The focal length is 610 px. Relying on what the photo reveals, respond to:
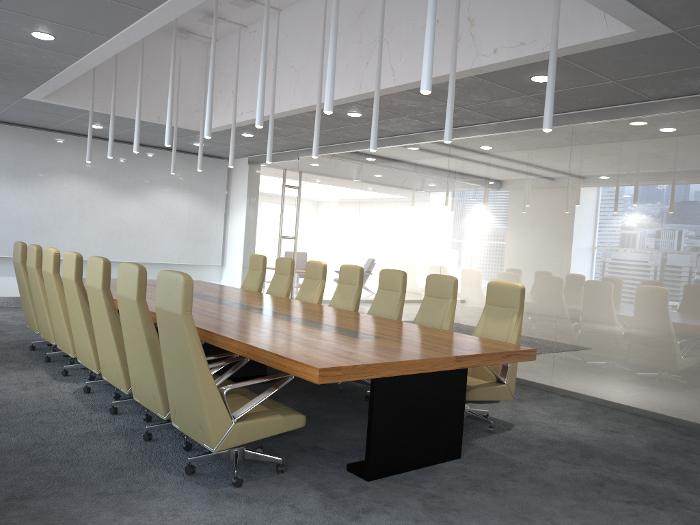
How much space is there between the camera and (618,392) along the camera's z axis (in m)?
6.94

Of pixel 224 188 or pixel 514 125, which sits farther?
pixel 224 188

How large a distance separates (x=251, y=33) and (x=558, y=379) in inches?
266

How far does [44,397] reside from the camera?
228 inches

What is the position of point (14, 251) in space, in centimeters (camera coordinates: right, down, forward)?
(-430, -14, 775)

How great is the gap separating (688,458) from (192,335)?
14.6ft

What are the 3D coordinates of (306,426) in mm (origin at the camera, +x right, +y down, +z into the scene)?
(-392, 1478, 5474)

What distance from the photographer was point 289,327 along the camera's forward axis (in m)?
5.33

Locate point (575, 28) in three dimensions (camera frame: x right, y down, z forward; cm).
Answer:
(191, -199, 515)

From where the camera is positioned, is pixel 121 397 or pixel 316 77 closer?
pixel 121 397

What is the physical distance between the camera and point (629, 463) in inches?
201

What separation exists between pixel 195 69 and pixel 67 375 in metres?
5.95

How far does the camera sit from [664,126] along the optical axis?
667 centimetres

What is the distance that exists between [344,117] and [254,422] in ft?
18.8

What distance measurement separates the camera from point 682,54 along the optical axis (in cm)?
522

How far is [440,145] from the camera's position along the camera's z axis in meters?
9.21

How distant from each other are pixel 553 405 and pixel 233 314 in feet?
12.4

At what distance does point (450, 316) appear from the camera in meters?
6.57

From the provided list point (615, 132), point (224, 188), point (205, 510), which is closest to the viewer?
point (205, 510)

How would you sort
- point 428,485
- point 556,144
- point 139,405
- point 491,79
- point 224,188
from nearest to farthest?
point 428,485 < point 139,405 < point 491,79 < point 556,144 < point 224,188

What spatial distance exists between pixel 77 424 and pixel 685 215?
6.29 m

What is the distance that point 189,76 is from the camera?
1038 centimetres
